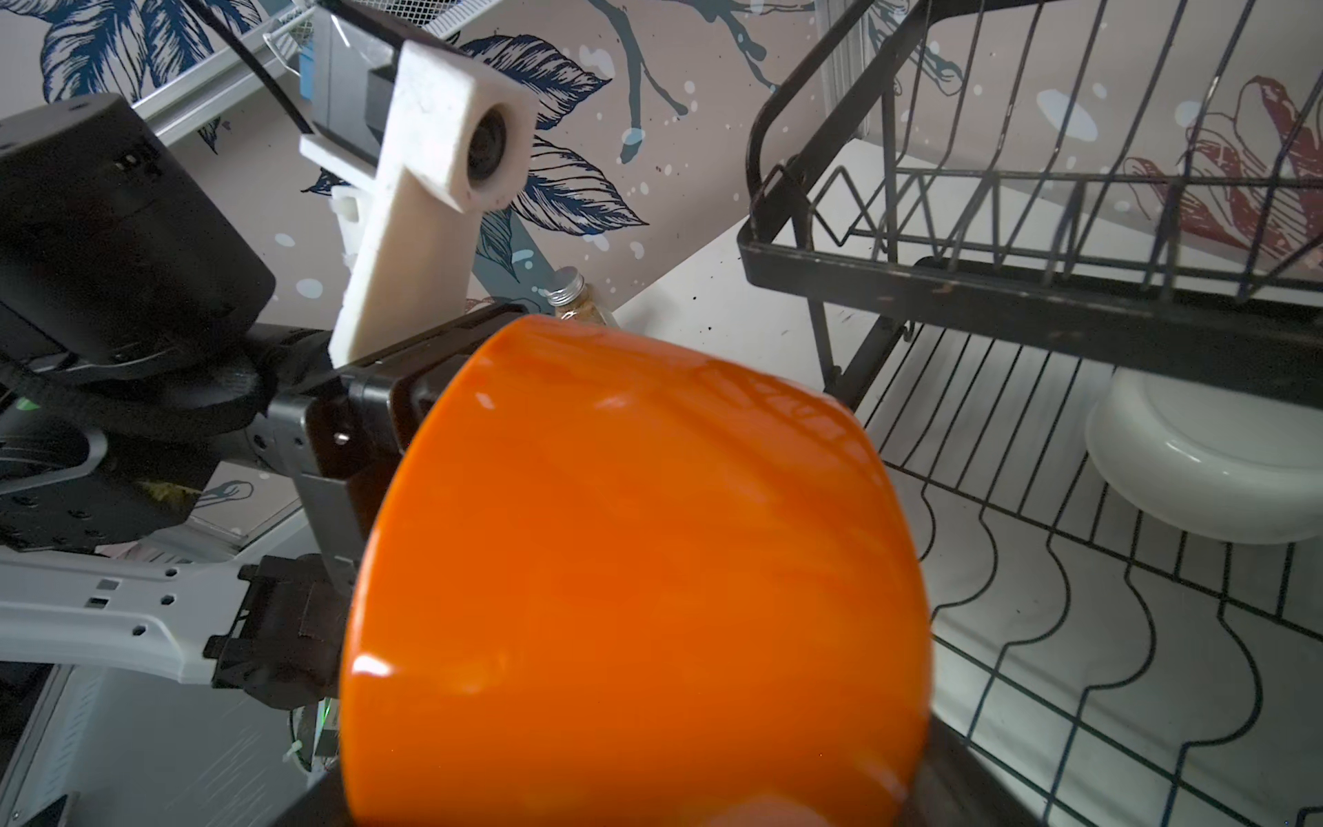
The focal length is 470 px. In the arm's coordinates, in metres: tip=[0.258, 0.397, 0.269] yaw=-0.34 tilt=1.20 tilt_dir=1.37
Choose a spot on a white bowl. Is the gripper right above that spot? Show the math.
White bowl: at (1203, 473)
Where the gripper would land: (652, 672)
Error right in the image ≈ 0.230 m
Error up in the image ≈ 0.103 m
Image right, in the arm's axes = (cos(yaw), sin(yaw)) = (cos(-0.34), sin(-0.34)) = (0.943, -0.333)
Image up, in the arm's axes = (-sin(yaw), cos(yaw)) = (0.333, 0.943)
Move = error right × image right + error up × image up = 0.230 × (0.943, -0.333) + 0.103 × (0.333, 0.943) = (0.251, 0.021) m
New position = tip + move = (0.258, 0.397) + (0.251, 0.021) = (0.509, 0.418) m
Distance to move = √(0.251² + 0.021²) = 0.252 m
Lined up (within 0.02 m)? 0.252 ≥ 0.02, so no
